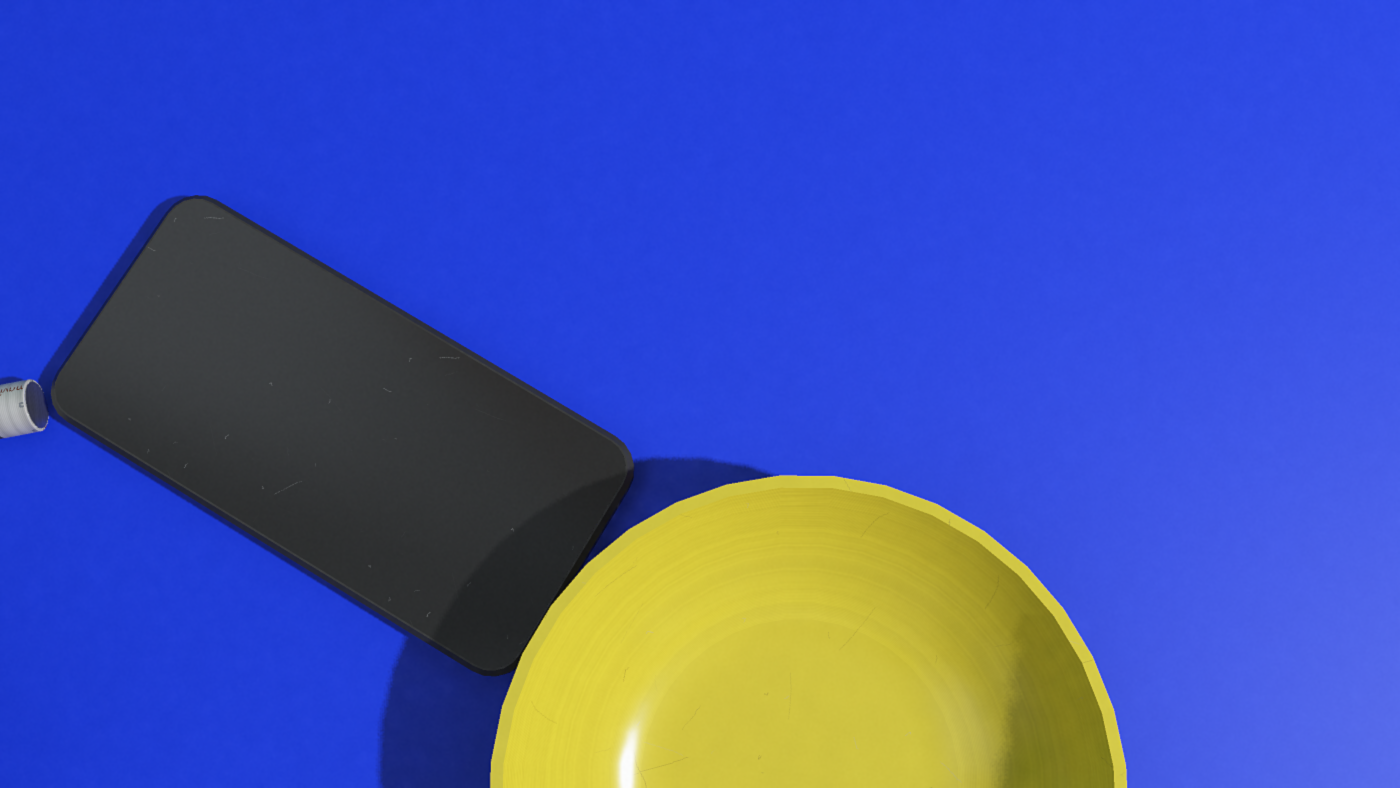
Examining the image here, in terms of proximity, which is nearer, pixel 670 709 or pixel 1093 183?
pixel 670 709

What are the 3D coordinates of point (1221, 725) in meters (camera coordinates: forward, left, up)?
(0.372, -0.137, -0.087)

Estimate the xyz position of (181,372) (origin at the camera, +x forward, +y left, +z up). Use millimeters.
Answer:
(380, 140, 6)

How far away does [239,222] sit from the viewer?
387 mm

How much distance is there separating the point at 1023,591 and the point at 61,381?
0.848ft

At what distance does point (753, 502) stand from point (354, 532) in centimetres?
10.7

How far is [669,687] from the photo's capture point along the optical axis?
0.370 meters

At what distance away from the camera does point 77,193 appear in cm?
39.7

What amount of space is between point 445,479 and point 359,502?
0.023m

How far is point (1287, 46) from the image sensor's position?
0.404m

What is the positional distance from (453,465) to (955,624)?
0.453ft

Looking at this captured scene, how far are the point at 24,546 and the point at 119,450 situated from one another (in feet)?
0.123

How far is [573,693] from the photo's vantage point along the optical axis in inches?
13.96

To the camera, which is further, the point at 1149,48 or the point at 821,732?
the point at 1149,48

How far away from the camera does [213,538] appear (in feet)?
1.249

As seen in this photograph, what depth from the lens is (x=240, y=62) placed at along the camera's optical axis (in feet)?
1.325

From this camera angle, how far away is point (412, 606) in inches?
14.54

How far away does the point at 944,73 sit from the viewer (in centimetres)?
40.3

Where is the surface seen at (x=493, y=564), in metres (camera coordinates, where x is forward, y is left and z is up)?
(0.371, 0.054, -0.045)

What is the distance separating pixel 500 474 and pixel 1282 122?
0.790 feet

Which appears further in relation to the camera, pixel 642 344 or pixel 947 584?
pixel 642 344
